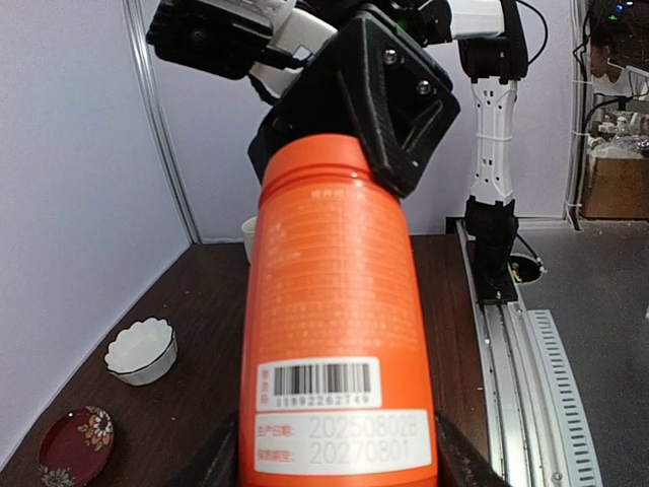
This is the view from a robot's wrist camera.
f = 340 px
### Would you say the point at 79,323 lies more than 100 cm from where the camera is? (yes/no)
No.

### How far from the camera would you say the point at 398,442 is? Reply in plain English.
From the viewpoint of this photo, the point at 398,442 is 6.3 cm away.

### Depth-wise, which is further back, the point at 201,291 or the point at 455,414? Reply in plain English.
Of the point at 201,291 and the point at 455,414, the more distant from the viewpoint is the point at 201,291.

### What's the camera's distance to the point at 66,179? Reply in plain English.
Along the camera's viewing axis, the point at 66,179 is 54.1 cm out.

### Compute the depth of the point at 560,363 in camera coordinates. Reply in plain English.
Measured from the camera, the point at 560,363 is 38.0 cm away.

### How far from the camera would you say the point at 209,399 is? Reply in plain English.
Along the camera's viewing axis, the point at 209,399 is 43.9 cm out.

